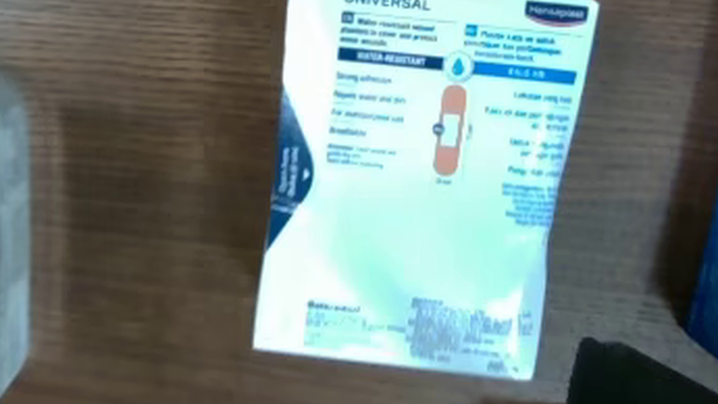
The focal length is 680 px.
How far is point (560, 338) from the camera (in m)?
0.23
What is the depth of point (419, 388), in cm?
23.1
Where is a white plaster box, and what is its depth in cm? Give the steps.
Location: (427, 173)
Edge pixels: (279, 158), (556, 189)
Apparent size = √((556 − 279)² + (189 − 158)²) = 279 px
Real size ≈ 7.4 cm
Depth = focal length × real size ÷ apparent size = 680 × 7.4 ÷ 279 = 18.0 cm
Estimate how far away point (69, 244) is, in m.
0.23
